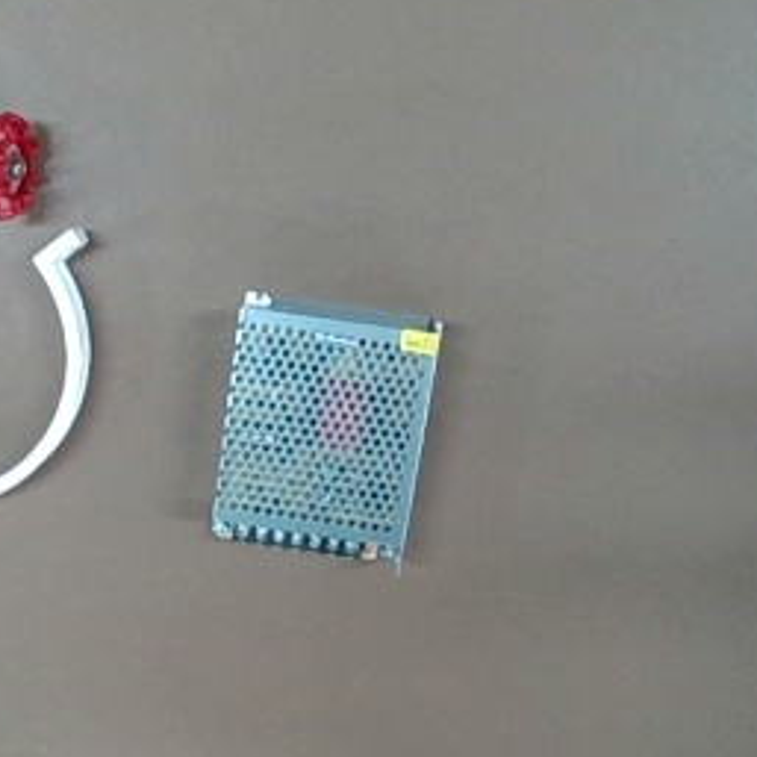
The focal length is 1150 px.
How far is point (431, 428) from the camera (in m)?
0.602
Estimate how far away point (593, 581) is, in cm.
61.4
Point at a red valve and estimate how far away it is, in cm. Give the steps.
Pixel: (10, 148)
Opposite edges: (7, 113), (7, 219)
Size in the image = 219 - 113 = 106 px
Real size ~ 5.0 cm
Distance from the camera = focal length * real size / size in the image = 1150 * 5.0 / 106 = 54.2 cm
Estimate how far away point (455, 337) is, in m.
0.592
